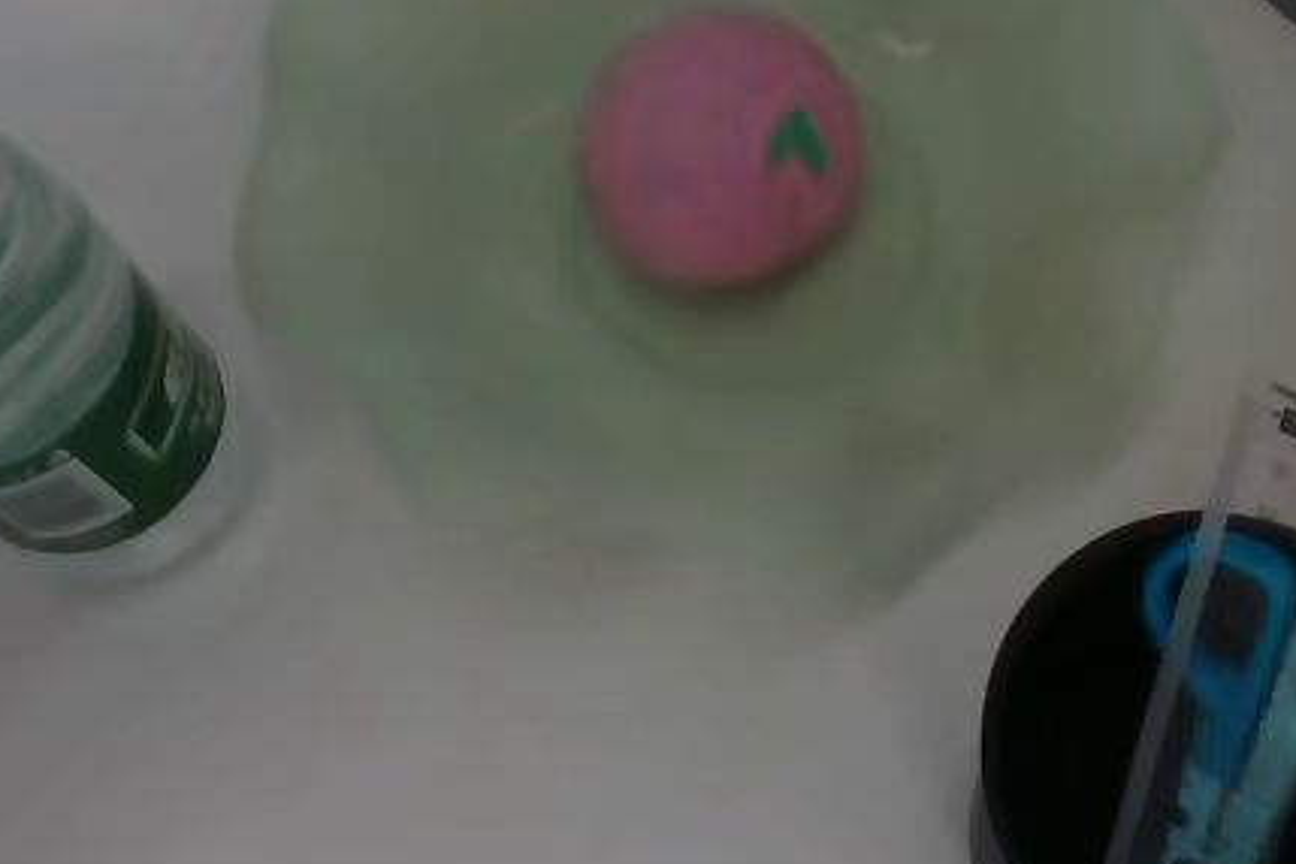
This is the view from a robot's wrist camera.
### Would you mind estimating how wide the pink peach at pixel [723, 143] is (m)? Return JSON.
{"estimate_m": 0.065}

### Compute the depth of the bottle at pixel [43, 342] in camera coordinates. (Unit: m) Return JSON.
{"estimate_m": 0.336}

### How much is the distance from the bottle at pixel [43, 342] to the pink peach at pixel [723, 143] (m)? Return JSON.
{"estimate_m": 0.142}

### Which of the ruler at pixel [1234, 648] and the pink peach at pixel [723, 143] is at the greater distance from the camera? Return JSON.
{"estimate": "pink peach"}

